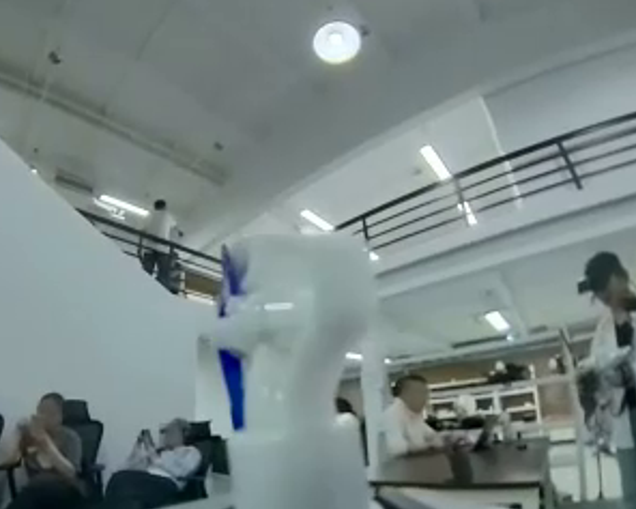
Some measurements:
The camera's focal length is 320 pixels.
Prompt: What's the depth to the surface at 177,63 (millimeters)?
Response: 3936 millimeters.

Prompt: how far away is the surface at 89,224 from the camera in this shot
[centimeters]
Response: 219.8 centimeters.

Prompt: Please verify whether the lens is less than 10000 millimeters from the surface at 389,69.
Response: Yes.

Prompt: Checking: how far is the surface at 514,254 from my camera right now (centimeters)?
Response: 271.6 centimeters.

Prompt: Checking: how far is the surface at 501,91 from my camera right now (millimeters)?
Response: 3546 millimeters.

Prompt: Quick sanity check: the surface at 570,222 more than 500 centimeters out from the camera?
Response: No.

